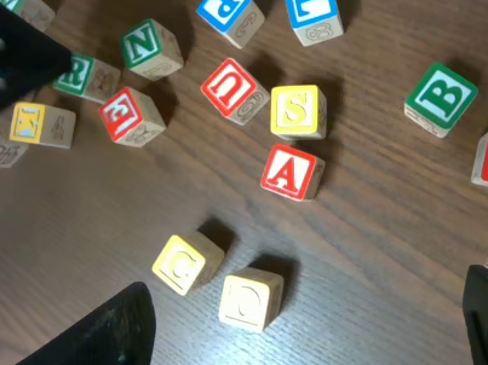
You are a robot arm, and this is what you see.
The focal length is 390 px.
If the green-lettered block seen at (442,96) had been mistakenly moved to exactly where the yellow block seen at (251,295) is, which way would it need to go back in the image, left or right? -> right
Sweeping across the picture rightward, which of the green-lettered block seen at (442,96) or the yellow block seen at (251,295) gets touched last? -> the green-lettered block
